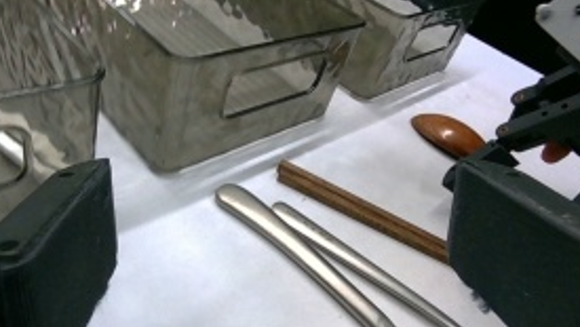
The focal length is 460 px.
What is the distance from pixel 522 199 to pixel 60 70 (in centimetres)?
20.4

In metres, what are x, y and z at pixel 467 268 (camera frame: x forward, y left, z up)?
(0.098, -0.036, -0.022)

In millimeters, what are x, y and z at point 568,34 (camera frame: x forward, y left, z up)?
(213, -123, 57)

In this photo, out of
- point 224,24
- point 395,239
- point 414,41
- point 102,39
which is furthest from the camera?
point 224,24

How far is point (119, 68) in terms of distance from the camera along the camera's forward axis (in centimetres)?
24.2

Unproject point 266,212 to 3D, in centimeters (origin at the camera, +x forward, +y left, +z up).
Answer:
(25.1, 1.3, -2.6)

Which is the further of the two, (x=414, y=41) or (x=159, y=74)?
(x=414, y=41)

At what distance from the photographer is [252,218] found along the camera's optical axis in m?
0.245

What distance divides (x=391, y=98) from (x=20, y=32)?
28.6 cm

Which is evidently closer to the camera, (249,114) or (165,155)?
(165,155)

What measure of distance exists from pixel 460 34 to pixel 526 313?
1.332 feet

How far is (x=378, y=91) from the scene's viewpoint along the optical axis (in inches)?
15.18

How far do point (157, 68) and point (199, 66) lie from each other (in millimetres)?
21

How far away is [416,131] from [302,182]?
136 millimetres

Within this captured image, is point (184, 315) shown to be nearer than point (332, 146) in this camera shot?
Yes

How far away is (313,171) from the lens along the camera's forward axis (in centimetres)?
29.5

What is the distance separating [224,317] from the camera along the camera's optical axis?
7.96 inches

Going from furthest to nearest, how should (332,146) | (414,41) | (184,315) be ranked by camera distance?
(414,41) > (332,146) > (184,315)

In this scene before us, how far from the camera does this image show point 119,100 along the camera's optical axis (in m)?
0.255

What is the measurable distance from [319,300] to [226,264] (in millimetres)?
48

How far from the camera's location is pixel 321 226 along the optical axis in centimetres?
26.1

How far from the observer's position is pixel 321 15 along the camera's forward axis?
323mm

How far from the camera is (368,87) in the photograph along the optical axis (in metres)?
0.375
